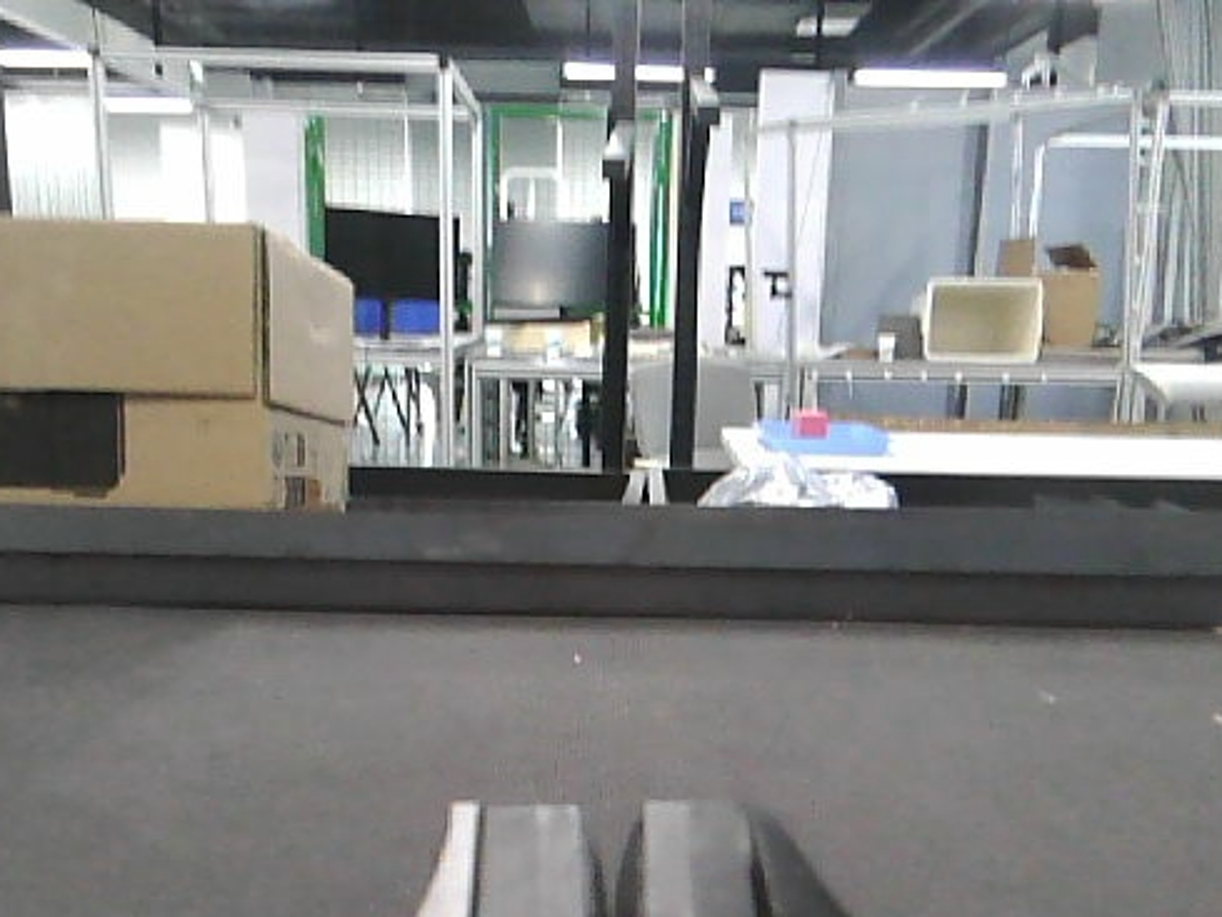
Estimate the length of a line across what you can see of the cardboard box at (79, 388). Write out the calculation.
Real span ≈ 20.8 cm
Opposite edges: (76, 501), (85, 224)
Span in pixels = √((85 − 76)² + (501 − 224)²) = 277 px
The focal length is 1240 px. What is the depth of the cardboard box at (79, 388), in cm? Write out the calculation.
Depth = focal length × real span / span in pixels = 1240 × 20.8 / 277 = 93.1 cm
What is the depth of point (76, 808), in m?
0.588
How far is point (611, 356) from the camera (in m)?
1.849
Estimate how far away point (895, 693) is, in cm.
76.7
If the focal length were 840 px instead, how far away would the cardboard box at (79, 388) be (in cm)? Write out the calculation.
Depth = focal length × real span / span in pixels = 840 × 20.8 / 277 = 63.1 cm
